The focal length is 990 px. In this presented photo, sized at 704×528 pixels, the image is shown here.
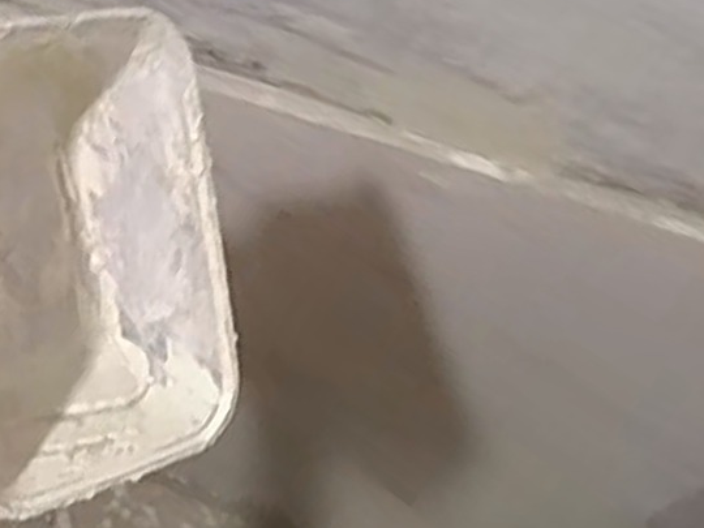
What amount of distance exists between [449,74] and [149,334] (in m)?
0.274

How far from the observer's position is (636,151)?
0.629 meters

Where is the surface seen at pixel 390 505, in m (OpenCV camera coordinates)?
(0.041, 0.337, 1.514)

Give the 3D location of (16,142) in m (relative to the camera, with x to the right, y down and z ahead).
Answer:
(-0.138, -0.049, 0.393)

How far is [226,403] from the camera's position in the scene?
407mm

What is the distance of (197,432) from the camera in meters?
0.403

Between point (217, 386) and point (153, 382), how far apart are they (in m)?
0.033

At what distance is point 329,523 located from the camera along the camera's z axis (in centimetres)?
152.1

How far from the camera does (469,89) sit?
61.6 centimetres

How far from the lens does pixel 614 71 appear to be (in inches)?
22.72

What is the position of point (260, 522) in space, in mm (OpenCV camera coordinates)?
(-143, 377, 1521)

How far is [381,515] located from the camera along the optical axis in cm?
151.7

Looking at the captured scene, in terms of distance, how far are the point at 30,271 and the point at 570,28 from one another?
31.2 cm

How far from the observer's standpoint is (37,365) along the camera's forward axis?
0.425 meters

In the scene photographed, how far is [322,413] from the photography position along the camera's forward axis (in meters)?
1.510
